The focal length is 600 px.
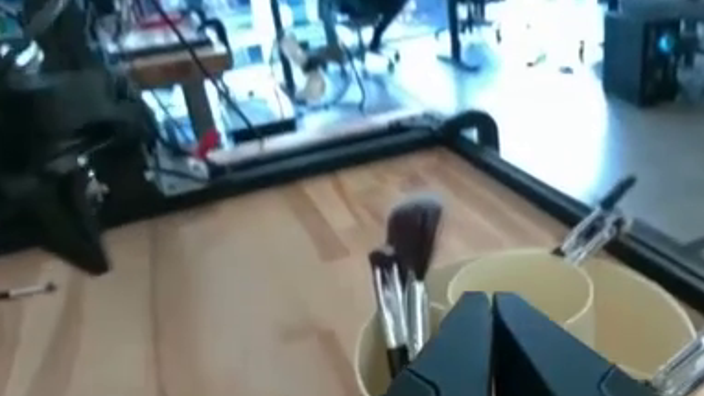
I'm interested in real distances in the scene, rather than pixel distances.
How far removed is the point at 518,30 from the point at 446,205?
4618 mm

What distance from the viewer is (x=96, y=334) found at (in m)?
0.49

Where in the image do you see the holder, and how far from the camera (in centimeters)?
(542, 279), 27.0 centimeters

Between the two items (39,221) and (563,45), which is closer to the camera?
(39,221)

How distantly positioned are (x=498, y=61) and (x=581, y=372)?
481.0cm

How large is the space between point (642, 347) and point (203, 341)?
12.30 inches

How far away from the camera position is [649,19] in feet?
10.06

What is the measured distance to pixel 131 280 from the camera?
56.1 cm

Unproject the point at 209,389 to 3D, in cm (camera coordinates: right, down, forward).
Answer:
(-9.1, 12.6, 40.6)

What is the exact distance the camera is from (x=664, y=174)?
2.46 metres

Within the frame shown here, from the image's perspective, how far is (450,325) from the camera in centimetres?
8.8

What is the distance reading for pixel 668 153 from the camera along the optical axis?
8.626ft

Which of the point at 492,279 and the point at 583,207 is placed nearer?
the point at 492,279

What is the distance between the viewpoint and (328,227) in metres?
0.59

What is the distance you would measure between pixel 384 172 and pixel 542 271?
1.445 ft

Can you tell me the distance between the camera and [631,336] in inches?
10.80

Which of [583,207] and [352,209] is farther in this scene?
[352,209]

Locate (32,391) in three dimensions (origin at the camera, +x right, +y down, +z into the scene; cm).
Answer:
(-21.5, 13.3, 43.9)
